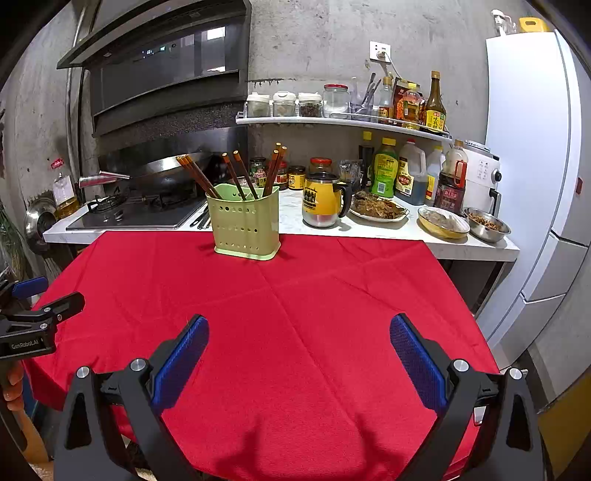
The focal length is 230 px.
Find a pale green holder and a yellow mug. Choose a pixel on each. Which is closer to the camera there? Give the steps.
Pale green holder: pixel (245, 228), depth ≈ 43.2 cm
Yellow mug: pixel (323, 209), depth ≈ 55.6 cm
Comparison: 43.2 < 55.6
Answer: pale green holder
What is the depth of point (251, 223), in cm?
42.3
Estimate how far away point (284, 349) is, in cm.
28.8
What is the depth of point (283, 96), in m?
0.63
